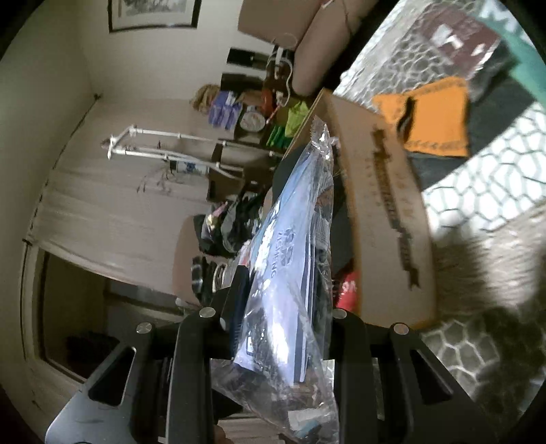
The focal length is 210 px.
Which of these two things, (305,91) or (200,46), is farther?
(200,46)

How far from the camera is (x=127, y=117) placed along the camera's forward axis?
159.1 cm

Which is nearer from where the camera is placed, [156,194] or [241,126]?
[156,194]

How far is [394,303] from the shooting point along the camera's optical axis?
0.479 ft

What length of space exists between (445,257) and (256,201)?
3.305ft

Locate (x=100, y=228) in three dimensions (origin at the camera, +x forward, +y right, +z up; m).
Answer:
(1.263, -1.350, -0.066)

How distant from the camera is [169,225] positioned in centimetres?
147.7

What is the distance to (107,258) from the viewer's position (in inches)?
48.98

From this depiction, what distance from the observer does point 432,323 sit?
0.154m

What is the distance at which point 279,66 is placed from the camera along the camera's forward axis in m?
1.117

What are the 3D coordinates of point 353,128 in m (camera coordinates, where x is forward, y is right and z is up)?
(0.218, 0.095, 0.107)

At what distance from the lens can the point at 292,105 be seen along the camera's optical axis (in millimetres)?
1255

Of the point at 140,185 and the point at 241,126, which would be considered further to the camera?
the point at 241,126

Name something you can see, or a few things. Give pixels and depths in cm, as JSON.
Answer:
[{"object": "orange cloth", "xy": [436, 115], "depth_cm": 19.7}]

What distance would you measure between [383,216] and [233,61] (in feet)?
6.104

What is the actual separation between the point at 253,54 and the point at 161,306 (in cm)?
346.7

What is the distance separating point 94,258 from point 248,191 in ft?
4.400

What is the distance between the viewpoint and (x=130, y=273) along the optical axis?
130.1 centimetres
